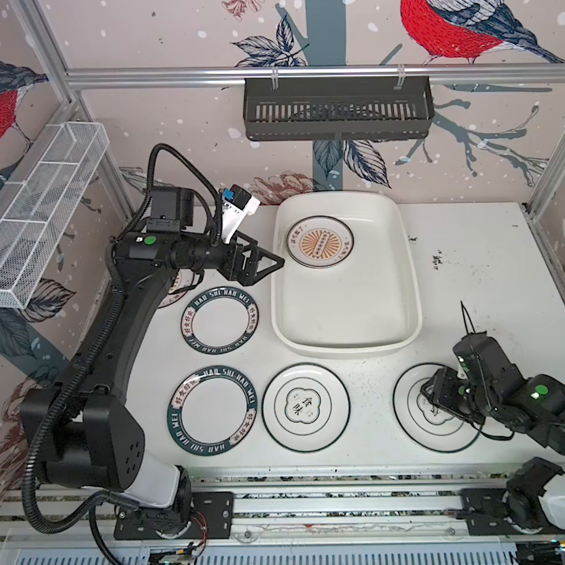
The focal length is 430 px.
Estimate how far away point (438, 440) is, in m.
0.822
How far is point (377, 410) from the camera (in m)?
0.871
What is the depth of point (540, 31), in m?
0.903
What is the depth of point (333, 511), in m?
0.766
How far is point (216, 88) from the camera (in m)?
1.005
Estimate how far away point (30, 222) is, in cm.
78.6
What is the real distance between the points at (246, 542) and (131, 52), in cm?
98.7
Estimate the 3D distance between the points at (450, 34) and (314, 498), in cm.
96.9
